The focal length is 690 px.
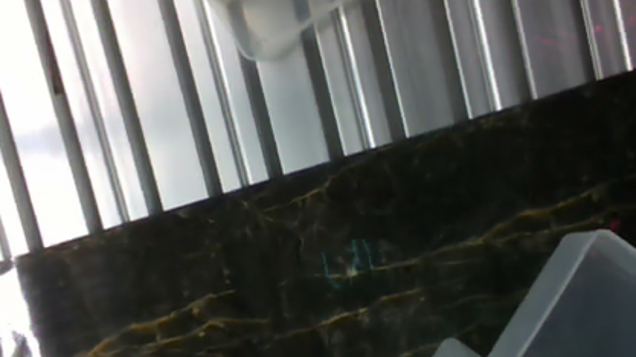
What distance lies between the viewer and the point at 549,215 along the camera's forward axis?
0.423m

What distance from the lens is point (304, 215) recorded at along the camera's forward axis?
430 millimetres

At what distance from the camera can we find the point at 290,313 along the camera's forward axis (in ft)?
1.428

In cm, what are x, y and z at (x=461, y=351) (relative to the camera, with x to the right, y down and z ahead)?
(9.0, 10.9, 43.1)

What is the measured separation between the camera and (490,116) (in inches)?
16.55

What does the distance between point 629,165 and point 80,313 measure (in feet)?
1.162

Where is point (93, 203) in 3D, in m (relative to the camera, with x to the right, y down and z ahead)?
(-0.142, 0.016, 0.437)

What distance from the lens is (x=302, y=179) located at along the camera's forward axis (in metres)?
0.429

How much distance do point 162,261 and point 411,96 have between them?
0.187 metres

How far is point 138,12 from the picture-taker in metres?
0.426

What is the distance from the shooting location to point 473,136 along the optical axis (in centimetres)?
42.2

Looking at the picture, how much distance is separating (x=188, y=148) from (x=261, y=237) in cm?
7.2

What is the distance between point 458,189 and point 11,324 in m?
0.297

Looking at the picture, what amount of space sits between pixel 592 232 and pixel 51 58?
339 mm

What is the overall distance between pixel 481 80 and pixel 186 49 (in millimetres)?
181

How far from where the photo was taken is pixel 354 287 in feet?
1.418

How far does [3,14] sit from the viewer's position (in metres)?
0.431

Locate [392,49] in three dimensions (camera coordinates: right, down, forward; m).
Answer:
(0.046, -0.078, 0.421)
